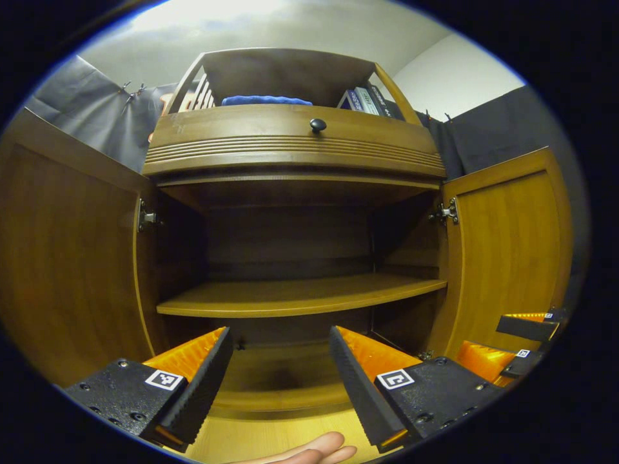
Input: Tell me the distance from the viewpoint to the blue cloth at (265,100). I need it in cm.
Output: ~30.6 cm
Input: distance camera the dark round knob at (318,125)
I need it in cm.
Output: ~27.3 cm
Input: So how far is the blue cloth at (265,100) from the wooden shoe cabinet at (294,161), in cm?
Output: ~18.1 cm
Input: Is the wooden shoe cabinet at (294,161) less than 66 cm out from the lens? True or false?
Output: true
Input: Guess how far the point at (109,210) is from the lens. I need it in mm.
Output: ~148 mm
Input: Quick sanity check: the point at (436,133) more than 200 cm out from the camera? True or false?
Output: false
